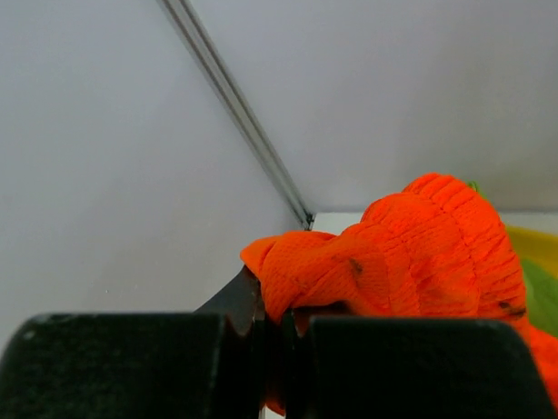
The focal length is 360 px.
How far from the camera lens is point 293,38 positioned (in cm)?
51.7

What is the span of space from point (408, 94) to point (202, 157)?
1.117 ft

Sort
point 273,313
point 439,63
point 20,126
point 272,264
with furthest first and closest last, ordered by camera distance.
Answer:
point 439,63
point 20,126
point 272,264
point 273,313

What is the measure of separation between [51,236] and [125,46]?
10.15 inches

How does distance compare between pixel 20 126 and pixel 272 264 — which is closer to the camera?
pixel 272 264

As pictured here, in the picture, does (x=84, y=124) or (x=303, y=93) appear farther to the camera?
(x=303, y=93)

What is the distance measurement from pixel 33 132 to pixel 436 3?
482 mm

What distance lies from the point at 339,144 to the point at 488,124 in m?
0.24

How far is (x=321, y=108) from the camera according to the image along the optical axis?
0.61m

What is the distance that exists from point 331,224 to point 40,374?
2.691ft

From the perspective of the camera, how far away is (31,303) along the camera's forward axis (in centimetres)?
36.2

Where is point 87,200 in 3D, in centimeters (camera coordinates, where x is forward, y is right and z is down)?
(41.3, -22.7, -1.1)

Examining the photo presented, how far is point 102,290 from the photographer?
1.410 ft

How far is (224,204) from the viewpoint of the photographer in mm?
635

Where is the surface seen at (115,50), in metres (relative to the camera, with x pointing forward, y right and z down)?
(0.442, -0.208, -0.202)

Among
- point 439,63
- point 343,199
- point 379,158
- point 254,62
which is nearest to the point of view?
point 439,63

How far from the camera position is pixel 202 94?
22.89 inches

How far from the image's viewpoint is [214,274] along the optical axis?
610 millimetres

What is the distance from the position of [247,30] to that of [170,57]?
0.402 feet

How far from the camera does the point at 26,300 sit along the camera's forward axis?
0.36m

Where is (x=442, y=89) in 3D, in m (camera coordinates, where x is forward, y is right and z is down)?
(0.514, 0.238, -0.176)

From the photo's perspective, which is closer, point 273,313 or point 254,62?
point 273,313

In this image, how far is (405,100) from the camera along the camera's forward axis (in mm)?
547
